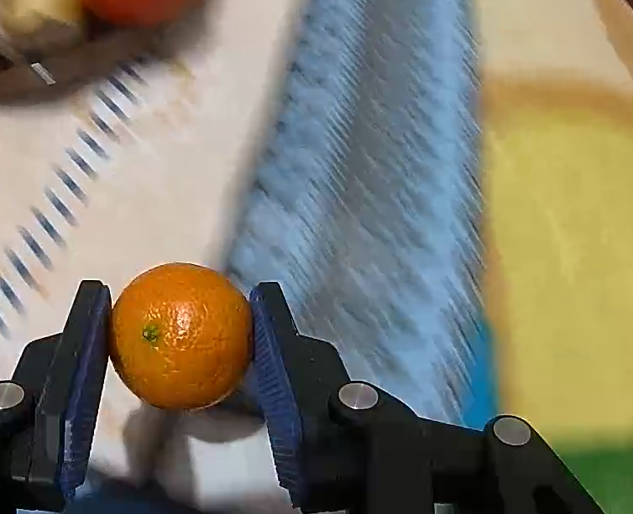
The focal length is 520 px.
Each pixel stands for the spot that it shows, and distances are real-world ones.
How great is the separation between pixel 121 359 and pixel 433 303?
0.101m

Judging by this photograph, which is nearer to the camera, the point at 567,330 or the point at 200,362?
the point at 200,362

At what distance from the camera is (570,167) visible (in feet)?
0.649

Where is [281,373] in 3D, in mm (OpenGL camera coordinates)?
(-6, -21, -94)

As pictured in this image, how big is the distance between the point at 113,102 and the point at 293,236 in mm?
99

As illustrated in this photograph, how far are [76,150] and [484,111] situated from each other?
0.559 feet

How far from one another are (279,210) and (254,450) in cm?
8.1

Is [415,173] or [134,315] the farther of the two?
[415,173]

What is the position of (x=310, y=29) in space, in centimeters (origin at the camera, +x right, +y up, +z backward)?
(0.1, 10.3, -22.2)

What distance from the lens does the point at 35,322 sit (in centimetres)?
15.3

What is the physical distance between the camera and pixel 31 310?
6.10 inches

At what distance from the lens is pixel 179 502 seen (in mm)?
136

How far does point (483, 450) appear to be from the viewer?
80 millimetres

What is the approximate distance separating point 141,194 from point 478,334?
12.8 centimetres

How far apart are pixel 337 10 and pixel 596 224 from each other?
0.498 ft

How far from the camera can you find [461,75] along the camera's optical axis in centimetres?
21.4

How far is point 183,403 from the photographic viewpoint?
107 mm

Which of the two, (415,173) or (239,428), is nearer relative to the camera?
(239,428)

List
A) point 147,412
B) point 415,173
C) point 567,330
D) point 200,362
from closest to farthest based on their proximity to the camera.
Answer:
point 200,362
point 147,412
point 567,330
point 415,173

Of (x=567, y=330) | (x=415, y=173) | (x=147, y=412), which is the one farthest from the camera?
(x=415, y=173)

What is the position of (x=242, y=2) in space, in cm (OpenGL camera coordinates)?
(-3.2, 12.3, -23.1)

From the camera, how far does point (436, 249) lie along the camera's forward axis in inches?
6.89

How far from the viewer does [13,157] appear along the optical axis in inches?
7.17
